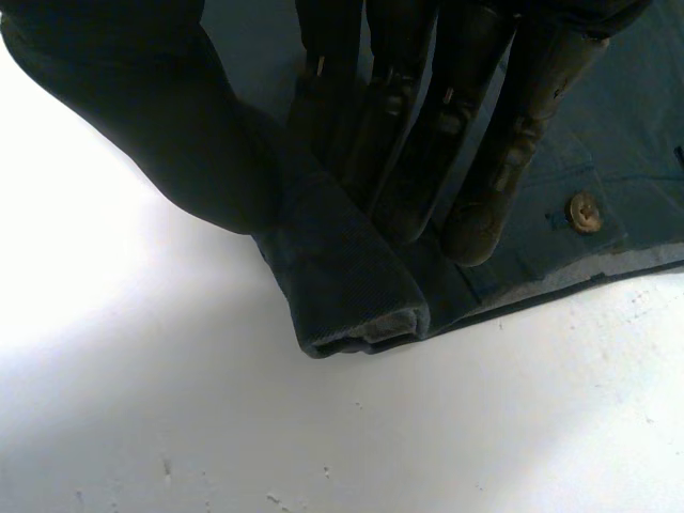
Depth estimate for the point at (43, 497), please. Use a full sentence.
Looking through the camera, the point at (43, 497) is about 12.8 centimeters away.
Depth estimate for the point at (285, 338), please. Use a full sentence.
Looking through the camera, the point at (285, 338) is about 15.3 centimeters away.
Depth estimate for the point at (289, 493), please. Use a full sentence.
Looking through the camera, the point at (289, 493) is about 13.9 centimeters away.
Find the distance between the point at (289, 493) and the point at (43, 497). Use a full sentence.
The actual distance between the point at (289, 493) and the point at (43, 497) is close to 7.5 centimeters.
